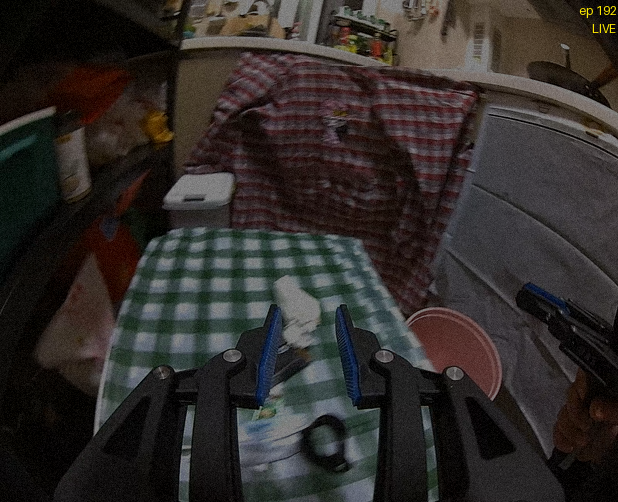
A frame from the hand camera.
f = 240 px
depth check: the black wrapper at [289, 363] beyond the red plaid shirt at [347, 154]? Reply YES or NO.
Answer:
NO
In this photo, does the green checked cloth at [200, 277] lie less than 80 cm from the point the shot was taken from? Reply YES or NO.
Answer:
YES
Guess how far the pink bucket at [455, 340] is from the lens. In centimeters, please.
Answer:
That's 45.4 cm.
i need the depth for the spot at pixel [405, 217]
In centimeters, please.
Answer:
64.1 cm, roughly.
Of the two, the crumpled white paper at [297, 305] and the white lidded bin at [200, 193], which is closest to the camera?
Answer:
The crumpled white paper is nearer the lens.
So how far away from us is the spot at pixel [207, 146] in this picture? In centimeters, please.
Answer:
I'd estimate 67.2 cm.
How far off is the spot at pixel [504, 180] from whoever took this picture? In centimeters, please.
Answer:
About 38.9 cm.
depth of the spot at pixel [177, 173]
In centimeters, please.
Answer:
The spot at pixel [177, 173] sits about 72.4 cm away.
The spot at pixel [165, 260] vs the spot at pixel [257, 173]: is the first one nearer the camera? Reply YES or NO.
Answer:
YES
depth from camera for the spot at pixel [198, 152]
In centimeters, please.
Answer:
Roughly 68.2 cm from the viewpoint.
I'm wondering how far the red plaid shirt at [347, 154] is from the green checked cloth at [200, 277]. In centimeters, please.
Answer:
That's roughly 55.3 cm.
